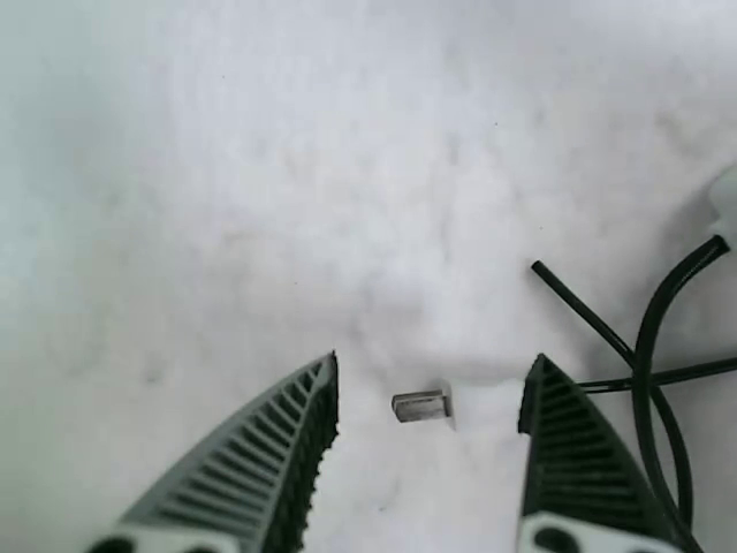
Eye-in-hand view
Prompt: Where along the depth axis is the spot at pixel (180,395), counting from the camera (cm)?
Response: About 16.8 centimetres

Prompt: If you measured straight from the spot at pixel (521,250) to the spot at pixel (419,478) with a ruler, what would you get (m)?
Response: About 0.077 metres

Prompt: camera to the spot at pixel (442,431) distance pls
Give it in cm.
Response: About 15.9 centimetres

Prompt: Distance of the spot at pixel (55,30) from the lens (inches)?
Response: About 7.2 inches

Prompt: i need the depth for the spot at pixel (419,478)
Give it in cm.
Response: About 15.9 centimetres

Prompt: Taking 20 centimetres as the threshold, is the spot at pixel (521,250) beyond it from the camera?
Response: No

